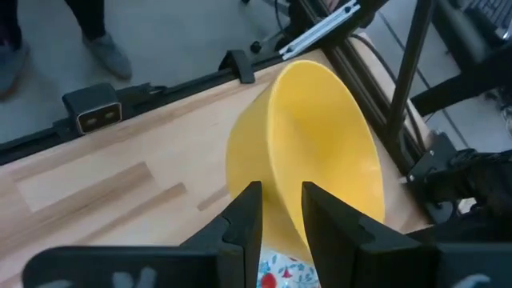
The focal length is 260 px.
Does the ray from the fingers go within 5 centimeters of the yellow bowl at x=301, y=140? Yep
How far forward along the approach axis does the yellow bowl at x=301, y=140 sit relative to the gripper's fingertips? 83 millimeters from the fingertips.
